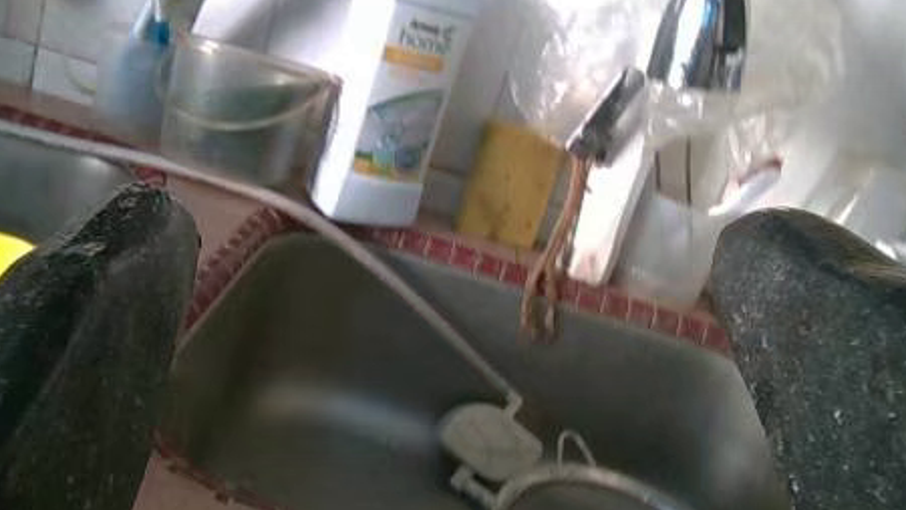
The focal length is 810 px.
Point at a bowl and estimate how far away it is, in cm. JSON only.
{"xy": [246, 113], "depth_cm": 55.5}
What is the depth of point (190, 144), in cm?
56.6
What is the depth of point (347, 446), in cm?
60.1
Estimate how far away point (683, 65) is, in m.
0.440
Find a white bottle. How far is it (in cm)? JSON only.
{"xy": [411, 19], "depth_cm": 55.0}
